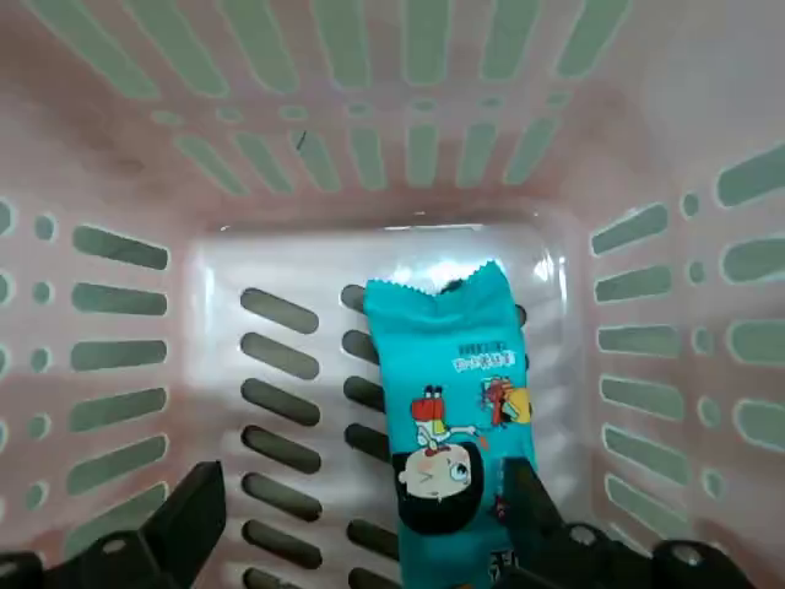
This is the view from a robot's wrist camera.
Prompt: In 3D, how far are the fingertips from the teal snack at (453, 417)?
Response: Something like 1.3 in.

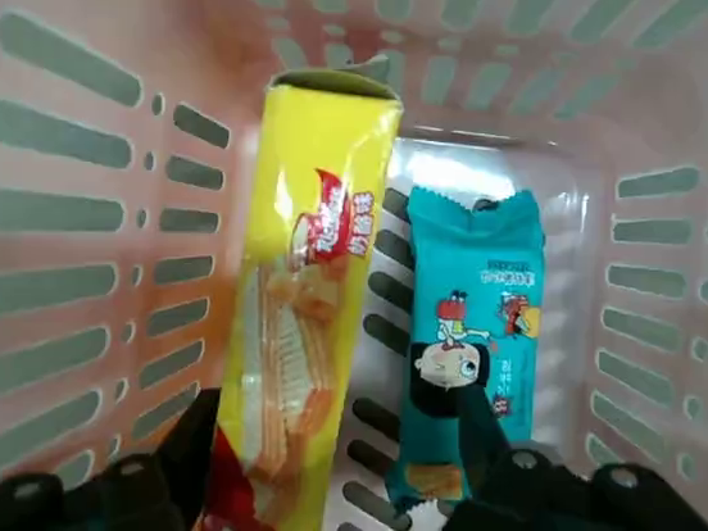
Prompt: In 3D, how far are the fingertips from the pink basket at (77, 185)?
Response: Something like 3.8 in.

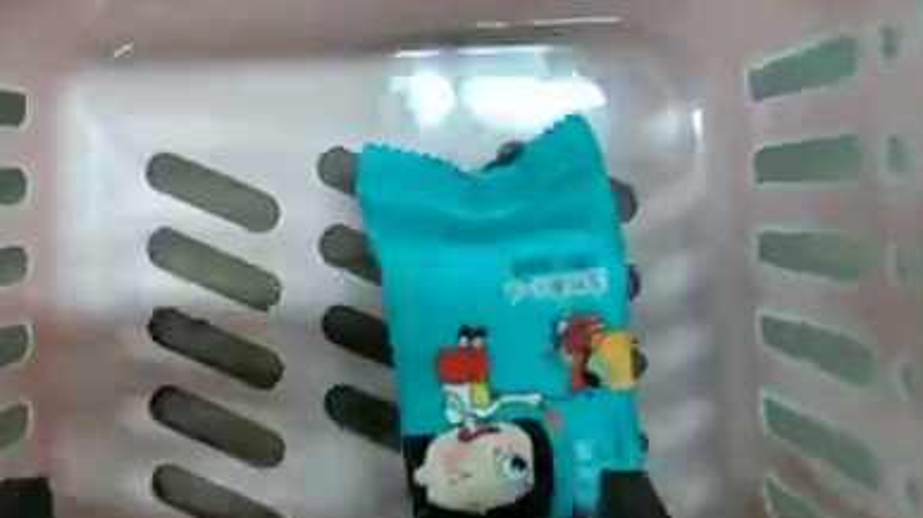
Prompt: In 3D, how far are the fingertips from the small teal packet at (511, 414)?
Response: Something like 1.5 in.

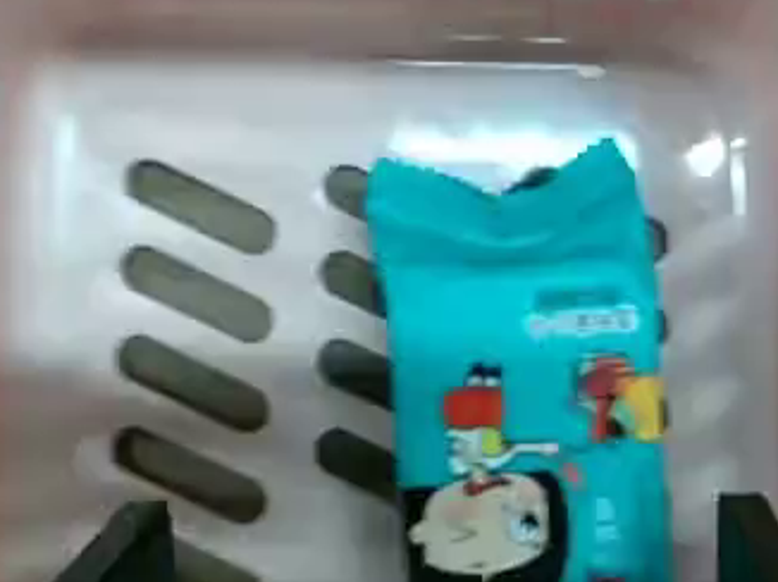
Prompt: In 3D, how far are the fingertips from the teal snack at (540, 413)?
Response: Something like 0.8 in.

